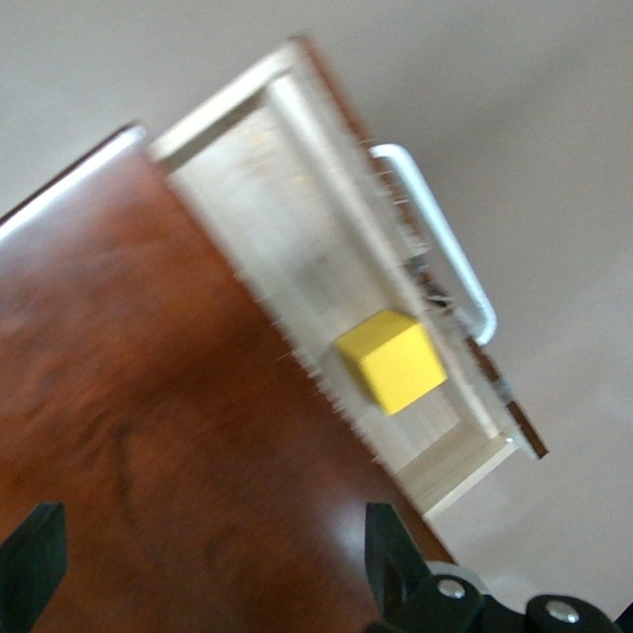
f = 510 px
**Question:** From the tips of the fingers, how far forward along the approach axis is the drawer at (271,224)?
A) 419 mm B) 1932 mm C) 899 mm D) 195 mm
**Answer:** D

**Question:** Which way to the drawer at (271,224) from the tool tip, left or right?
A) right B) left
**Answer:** A

